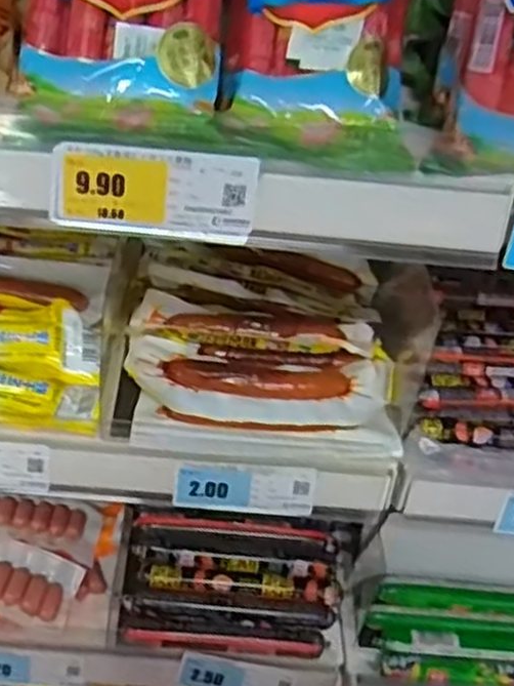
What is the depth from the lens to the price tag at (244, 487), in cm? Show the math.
Edges: (173, 485), (314, 493)
True size across the view: about 10.1 cm
Size in the image = sqrt((314 - 173)^2 + (493 - 485)^2) = 141 px
Focal length: about 780 px
Distance = focal length * true size / size in the image = 780 * 10.1 / 141 = 55.9 cm
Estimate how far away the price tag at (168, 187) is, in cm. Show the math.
Edges: (53, 183), (255, 202)
True size across the view: about 10.3 cm
Size in the image = sqrt((255 - 53)^2 + (202 - 183)^2) = 203 px
Distance = focal length * true size / size in the image = 780 * 10.3 / 203 = 39.6 cm
